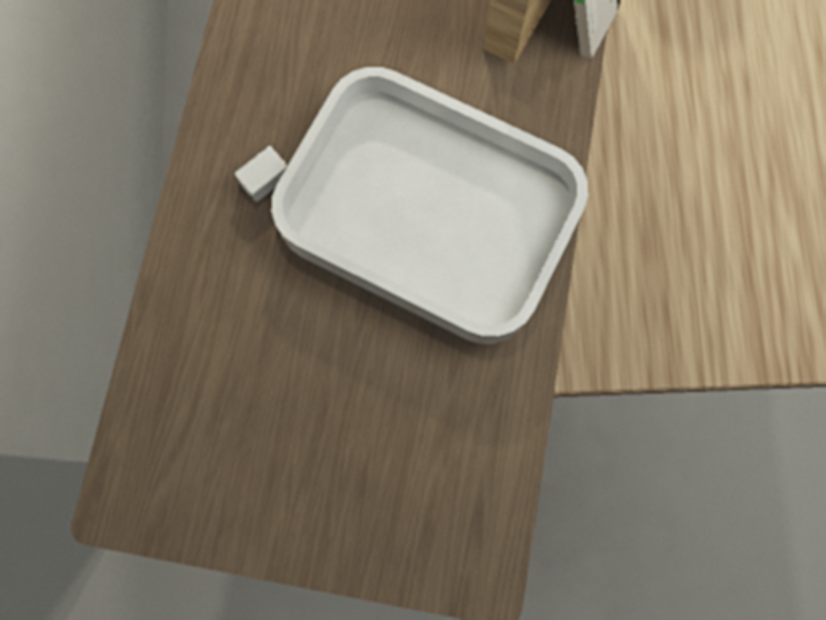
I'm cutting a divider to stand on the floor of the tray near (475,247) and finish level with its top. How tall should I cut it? approximately 27 millimetres
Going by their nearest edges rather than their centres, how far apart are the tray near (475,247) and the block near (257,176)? approximately 6 millimetres
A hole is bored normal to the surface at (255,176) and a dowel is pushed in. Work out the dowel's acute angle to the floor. approximately 89°
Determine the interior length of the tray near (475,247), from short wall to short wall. approximately 216 millimetres
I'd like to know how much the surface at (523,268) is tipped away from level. approximately 0°
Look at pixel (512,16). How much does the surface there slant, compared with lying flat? approximately 90°
